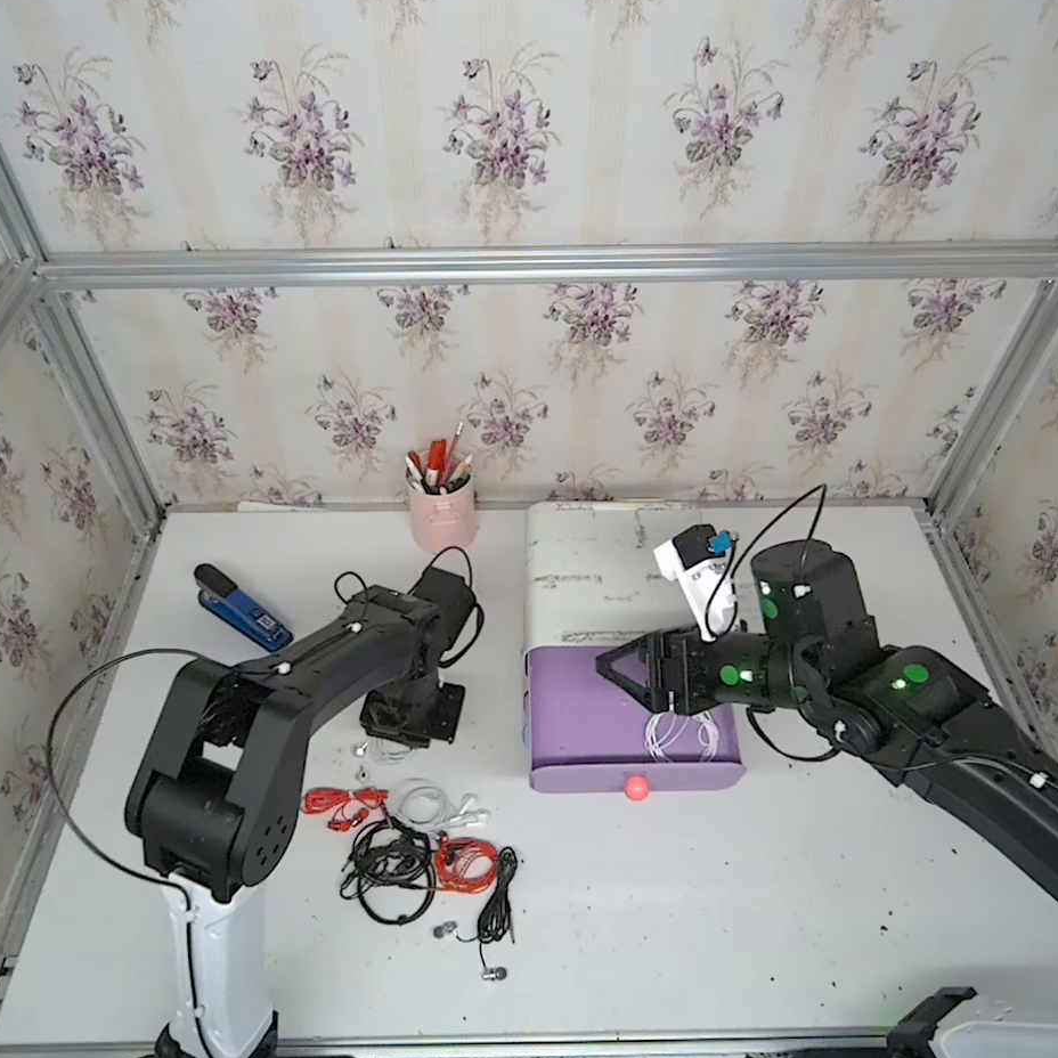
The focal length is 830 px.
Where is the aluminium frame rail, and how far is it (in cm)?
(58, 270), 95.3 cm
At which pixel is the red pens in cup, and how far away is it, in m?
(434, 470), 1.137 m
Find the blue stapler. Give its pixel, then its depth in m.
(218, 593), 1.075 m
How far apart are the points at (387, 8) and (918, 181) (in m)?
0.59
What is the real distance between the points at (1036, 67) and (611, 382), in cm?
54.9
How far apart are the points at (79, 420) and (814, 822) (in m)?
1.04
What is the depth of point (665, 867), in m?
0.90
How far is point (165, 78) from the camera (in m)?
0.83
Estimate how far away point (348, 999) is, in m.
0.87
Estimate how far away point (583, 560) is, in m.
0.87
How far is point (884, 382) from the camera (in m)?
1.14
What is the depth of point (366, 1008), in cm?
85.0
